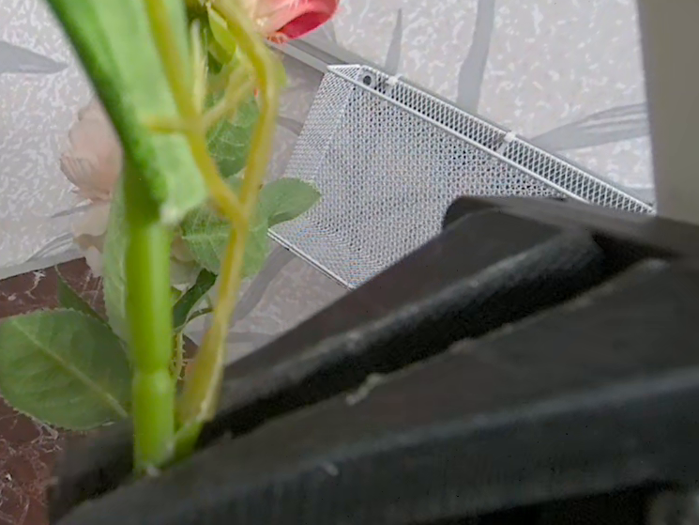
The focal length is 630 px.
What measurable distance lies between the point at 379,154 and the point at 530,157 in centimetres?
14.1

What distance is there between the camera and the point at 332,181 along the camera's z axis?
0.69m

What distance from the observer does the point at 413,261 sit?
100mm

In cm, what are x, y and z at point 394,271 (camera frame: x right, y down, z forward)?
(0.6, 0.1, 9.7)

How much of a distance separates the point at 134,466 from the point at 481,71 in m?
0.70

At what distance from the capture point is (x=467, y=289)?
0.09 m

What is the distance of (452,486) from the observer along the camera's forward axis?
2.56 inches

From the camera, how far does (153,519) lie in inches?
2.38

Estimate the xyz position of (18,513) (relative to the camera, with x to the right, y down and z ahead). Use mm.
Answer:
(-274, 199, 472)

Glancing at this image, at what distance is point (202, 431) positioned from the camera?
0.07 m

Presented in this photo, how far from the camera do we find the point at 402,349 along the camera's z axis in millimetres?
86

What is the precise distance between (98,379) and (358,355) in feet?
0.38

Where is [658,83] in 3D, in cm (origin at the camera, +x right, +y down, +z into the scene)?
(4.2, -2.4, 11.0)

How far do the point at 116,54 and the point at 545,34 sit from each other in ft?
2.30

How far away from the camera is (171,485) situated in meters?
0.06

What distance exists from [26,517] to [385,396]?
52.2 cm

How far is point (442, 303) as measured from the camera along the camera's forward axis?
88 mm
